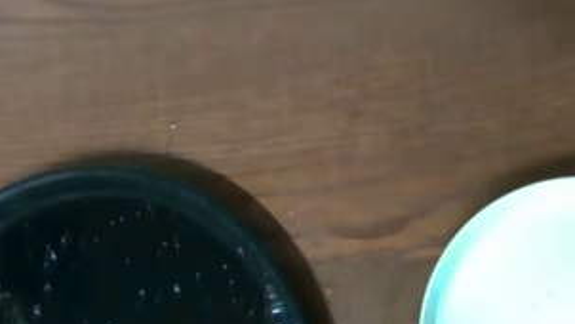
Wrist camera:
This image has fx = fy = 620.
The camera sees the spot at pixel (208, 182) at a depth of 451 millimetres.
From where the picture was taken, the spot at pixel (193, 138) is about 463 millimetres away.
Along the camera's viewing axis, the spot at pixel (256, 323) is 407 millimetres out.
The z-distance from the camera to the spot at pixel (166, 98) is 478 millimetres.
The depth of the spot at pixel (54, 153) is 498 millimetres.
From the viewpoint of this photo, the spot at pixel (46, 149) is 500 millimetres away.
